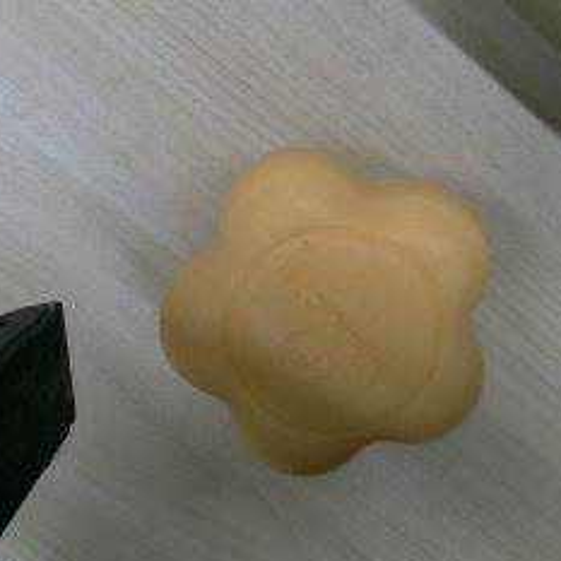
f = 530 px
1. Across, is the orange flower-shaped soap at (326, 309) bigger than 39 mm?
Yes.
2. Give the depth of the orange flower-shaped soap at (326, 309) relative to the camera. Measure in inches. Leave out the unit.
3.7
